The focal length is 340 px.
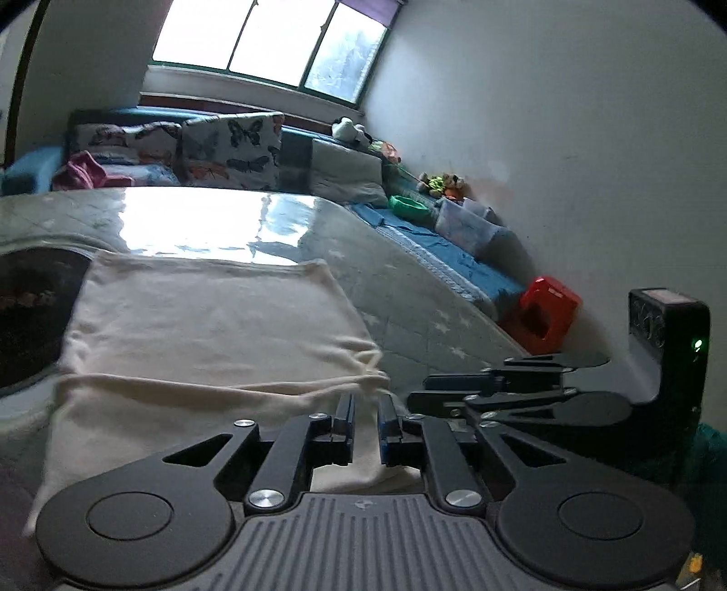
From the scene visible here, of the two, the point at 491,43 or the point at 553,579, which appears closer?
the point at 553,579

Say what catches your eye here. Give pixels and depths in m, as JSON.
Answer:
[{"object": "red stool", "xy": [548, 314], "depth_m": 1.615}, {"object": "cream garment", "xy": [213, 318], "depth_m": 0.280}]

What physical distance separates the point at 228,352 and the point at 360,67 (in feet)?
10.936

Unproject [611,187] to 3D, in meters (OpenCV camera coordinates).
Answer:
(1.415, -0.752, 1.446)

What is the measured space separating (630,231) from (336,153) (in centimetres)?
191.1

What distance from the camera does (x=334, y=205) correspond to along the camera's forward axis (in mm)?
742

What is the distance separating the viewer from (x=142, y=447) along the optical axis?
6.10 inches

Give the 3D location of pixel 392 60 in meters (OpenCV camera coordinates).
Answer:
(0.249, -2.380, 2.428)

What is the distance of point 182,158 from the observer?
57.49 inches

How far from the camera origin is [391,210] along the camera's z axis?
2.191 meters

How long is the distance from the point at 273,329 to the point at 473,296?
1358 mm

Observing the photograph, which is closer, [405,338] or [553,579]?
[553,579]

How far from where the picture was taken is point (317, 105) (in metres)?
2.522

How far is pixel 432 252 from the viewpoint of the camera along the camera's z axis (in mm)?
1761

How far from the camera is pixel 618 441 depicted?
5.25 inches

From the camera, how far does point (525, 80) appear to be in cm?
165.8

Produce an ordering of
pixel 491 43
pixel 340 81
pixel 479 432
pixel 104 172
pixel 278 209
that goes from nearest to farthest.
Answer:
pixel 479 432 → pixel 278 209 → pixel 104 172 → pixel 491 43 → pixel 340 81

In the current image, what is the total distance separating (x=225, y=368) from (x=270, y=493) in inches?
7.91
